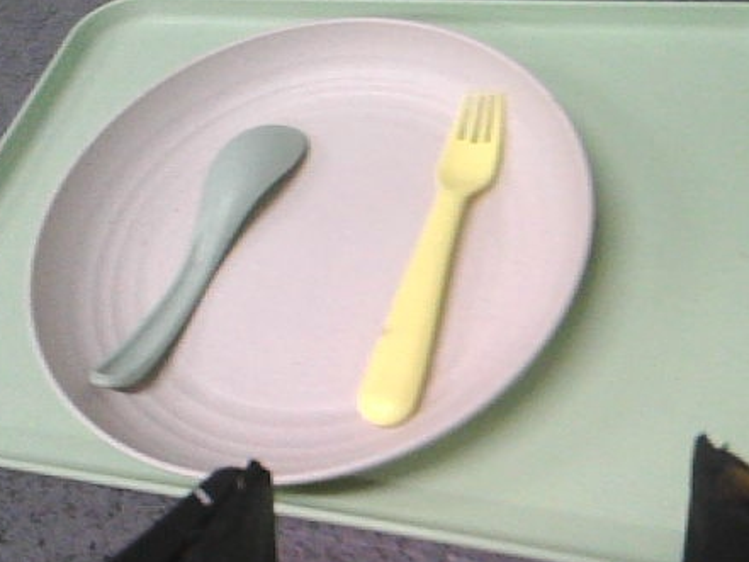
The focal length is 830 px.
Do you know how wide the plate is?
[A] 5 inches [B] 15 inches [C] 9 inches
Answer: [C] 9 inches
